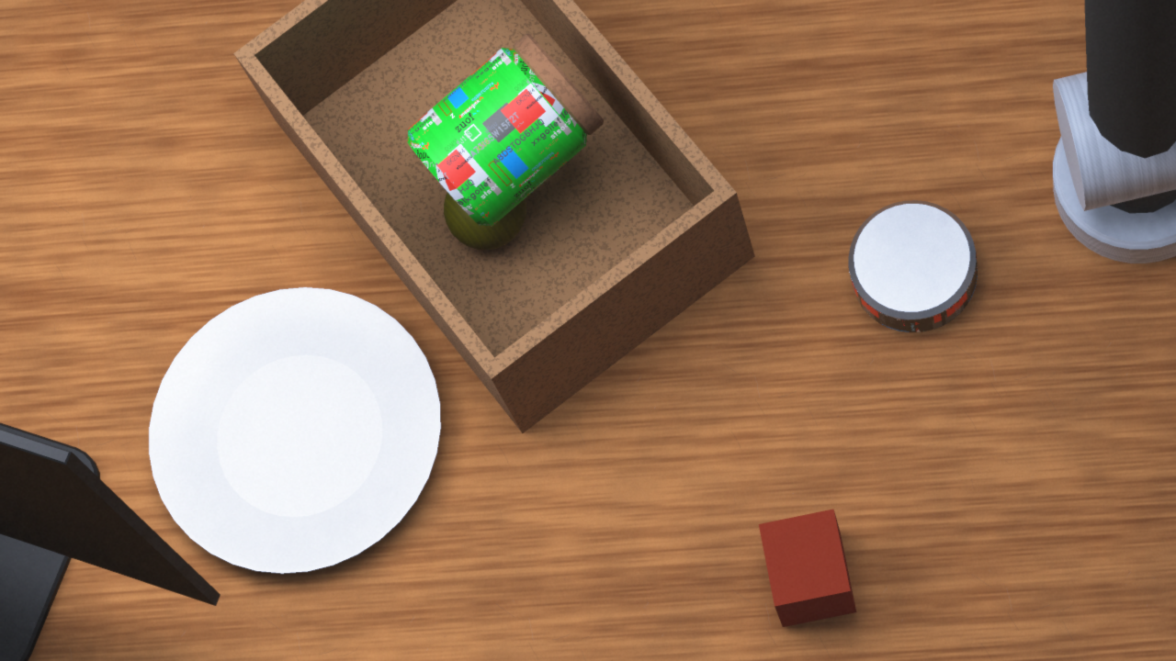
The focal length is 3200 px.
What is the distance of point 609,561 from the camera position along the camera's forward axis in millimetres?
2129

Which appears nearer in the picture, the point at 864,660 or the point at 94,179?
the point at 864,660

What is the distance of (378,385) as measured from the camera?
2187mm

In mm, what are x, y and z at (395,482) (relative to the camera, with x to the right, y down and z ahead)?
(-130, 103, 2156)

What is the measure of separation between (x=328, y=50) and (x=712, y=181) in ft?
1.021

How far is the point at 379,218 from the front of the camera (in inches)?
82.82

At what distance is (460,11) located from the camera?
227.5 cm

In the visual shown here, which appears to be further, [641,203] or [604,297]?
[641,203]

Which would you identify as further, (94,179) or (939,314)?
(94,179)

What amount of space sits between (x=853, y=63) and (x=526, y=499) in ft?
1.249

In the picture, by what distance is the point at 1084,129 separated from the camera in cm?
202.4

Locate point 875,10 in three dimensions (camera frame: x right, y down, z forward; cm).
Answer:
(20.0, -22.3, 223.0)

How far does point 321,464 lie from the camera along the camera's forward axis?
2.178 metres

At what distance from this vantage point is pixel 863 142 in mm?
2199

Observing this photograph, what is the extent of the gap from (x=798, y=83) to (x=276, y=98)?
0.364 m

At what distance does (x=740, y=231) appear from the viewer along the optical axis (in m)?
2.130

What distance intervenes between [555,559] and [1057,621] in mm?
334
